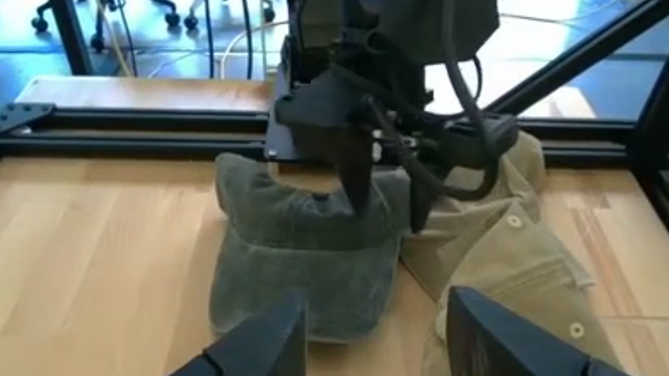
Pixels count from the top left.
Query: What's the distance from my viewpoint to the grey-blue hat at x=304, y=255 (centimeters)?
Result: 44.8 centimeters.
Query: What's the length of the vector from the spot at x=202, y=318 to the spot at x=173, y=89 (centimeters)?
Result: 36.5 centimeters.
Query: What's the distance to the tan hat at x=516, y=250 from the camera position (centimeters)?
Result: 31.1 centimeters.
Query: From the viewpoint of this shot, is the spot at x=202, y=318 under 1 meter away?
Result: Yes.
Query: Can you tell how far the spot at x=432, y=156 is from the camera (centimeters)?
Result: 37.4 centimeters.
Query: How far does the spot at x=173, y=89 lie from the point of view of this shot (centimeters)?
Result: 72.0 centimeters.
